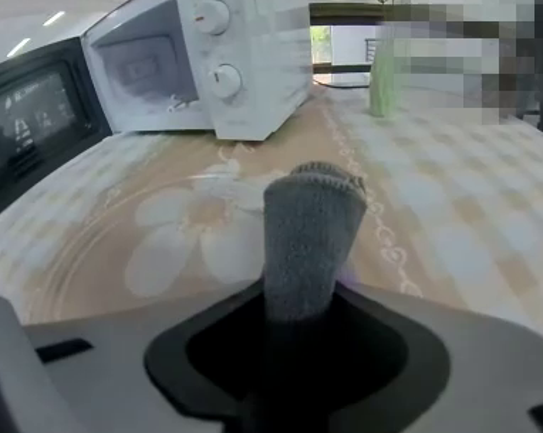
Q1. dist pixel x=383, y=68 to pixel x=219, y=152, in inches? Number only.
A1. 11.4

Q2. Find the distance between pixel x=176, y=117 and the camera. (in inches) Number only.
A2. 13.4

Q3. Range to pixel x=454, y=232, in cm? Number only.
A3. 13.4

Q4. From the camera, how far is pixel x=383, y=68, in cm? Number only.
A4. 25.9

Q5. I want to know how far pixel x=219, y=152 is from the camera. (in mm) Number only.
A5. 286

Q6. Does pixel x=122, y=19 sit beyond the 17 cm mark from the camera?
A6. Yes.

